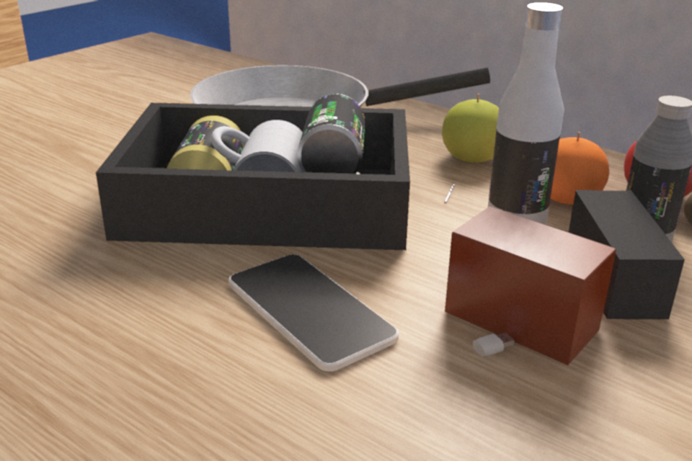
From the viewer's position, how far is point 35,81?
1209 mm

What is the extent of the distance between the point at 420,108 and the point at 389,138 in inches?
9.36

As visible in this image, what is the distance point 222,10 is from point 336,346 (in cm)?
501.1

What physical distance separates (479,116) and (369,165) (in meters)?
0.142

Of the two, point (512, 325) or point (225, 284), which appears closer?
point (512, 325)

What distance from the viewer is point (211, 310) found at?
2.180ft

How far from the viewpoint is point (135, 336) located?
630 millimetres

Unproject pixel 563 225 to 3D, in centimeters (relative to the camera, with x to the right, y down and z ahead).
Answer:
(22.9, -0.5, 80.8)

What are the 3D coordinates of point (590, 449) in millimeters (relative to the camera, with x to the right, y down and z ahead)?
(167, 150, 525)

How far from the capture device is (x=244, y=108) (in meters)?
0.893

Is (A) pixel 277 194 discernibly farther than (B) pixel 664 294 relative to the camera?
Yes

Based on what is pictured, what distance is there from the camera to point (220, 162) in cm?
79.7

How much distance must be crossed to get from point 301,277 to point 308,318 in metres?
0.063

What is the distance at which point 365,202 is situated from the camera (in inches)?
28.92

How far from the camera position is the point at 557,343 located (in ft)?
1.972

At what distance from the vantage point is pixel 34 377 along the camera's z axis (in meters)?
0.584

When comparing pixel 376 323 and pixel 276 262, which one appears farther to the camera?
pixel 276 262
